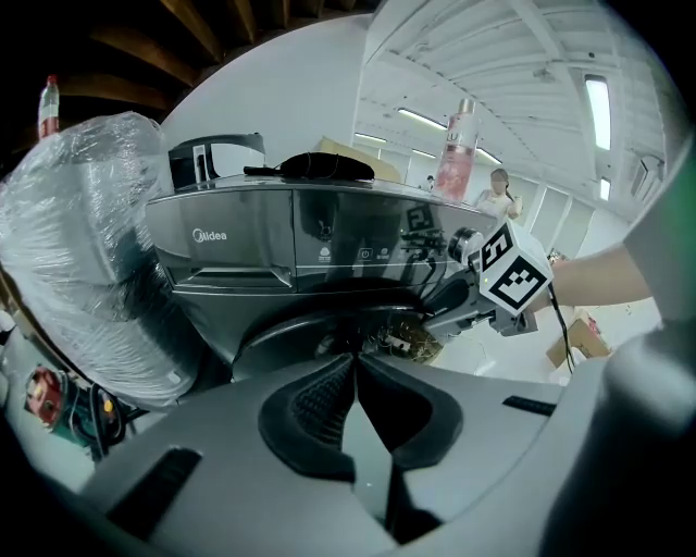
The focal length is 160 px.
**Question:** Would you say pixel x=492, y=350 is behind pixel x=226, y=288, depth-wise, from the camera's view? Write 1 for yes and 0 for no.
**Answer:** 1

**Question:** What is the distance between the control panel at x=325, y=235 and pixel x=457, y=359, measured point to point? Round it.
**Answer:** 1.64 meters

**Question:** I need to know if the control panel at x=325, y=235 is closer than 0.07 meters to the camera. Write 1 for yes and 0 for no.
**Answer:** 0

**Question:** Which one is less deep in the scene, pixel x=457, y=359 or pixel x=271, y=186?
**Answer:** Pixel x=271, y=186

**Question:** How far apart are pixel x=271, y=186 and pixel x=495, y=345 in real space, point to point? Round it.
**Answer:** 2.14 meters

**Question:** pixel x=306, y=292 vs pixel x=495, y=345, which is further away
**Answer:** Pixel x=495, y=345

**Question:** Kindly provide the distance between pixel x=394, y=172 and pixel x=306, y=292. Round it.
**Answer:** 1.10 meters

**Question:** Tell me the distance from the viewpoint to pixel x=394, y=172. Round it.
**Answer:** 0.97 meters

